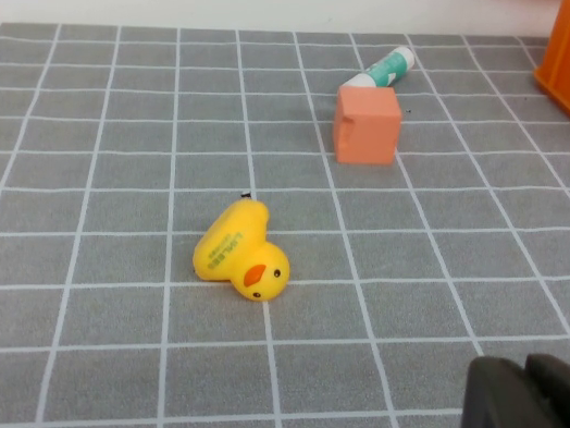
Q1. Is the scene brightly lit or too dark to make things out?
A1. Brightly lit

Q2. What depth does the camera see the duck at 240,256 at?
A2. 13.0 inches

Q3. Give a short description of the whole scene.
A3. A yellow toy duck lies on a grey tiled surface with pale grid lines. Behind it are a salmon-orange block and a teal and white cylindrical object, with part of something orange at the top right. A dark gripper part shows in the bottom right corner.

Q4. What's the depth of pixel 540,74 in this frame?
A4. 20.9 inches

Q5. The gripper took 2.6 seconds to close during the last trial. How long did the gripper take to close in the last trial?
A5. It took 2.6 seconds to close.

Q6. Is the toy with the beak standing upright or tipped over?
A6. Tipped over

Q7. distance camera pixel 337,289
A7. 13.6 inches

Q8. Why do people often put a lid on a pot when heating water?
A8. A lid traps heat, so the water boils sooner.

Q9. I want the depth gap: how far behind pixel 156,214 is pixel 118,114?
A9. 3.3 inches

